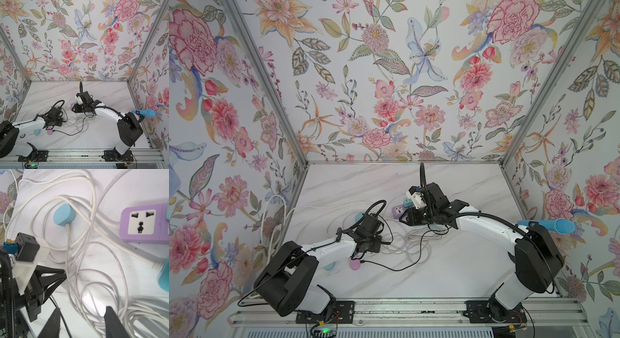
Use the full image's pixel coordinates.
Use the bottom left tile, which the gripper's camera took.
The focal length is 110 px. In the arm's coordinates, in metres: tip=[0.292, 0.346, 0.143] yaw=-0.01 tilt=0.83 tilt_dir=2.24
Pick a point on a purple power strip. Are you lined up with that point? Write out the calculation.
Purple power strip: at (162, 228)
Where the gripper would land, going straight down: (118, 293)
Offset right in the picture: about 0.070 m
Offset up in the picture: about 0.090 m
Picture right, in the arm's axes = (cos(yaw), sin(yaw)) = (cos(-0.01), sin(-0.01)) = (1.000, -0.010)
Picture up, in the arm's axes = (-sin(yaw), cos(yaw)) = (0.010, 1.000)
Move = offset right * picture right + offset up * picture up = 0.070 * (1.000, -0.010) + 0.090 * (0.010, 1.000) = (0.071, 0.089) m
New position = tip + move = (0.292, 0.346) + (0.071, 0.089) = (0.363, 0.435) m
Length of the move = sqrt(0.071^2 + 0.089^2) = 0.114 m
Lined up (within 0.02 m)? 0.114 >= 0.02, so no
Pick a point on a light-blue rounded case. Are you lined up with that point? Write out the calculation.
Light-blue rounded case: at (64, 214)
Where the gripper would land, going straight down: (118, 293)
Offset right in the picture: about -0.118 m
Offset up in the picture: about 0.168 m
Picture right, in the arm's axes = (cos(yaw), sin(yaw)) = (cos(-0.01), sin(-0.01)) = (1.000, -0.010)
Picture up, in the arm's axes = (-sin(yaw), cos(yaw)) = (0.010, 1.000)
Move = offset right * picture right + offset up * picture up = -0.118 * (1.000, -0.010) + 0.168 * (0.010, 1.000) = (-0.116, 0.169) m
New position = tip + move = (0.292, 0.346) + (-0.116, 0.169) = (0.176, 0.515) m
Length of the move = sqrt((-0.116)^2 + 0.169^2) = 0.205 m
Lined up (within 0.02 m)? 0.205 >= 0.02, so no
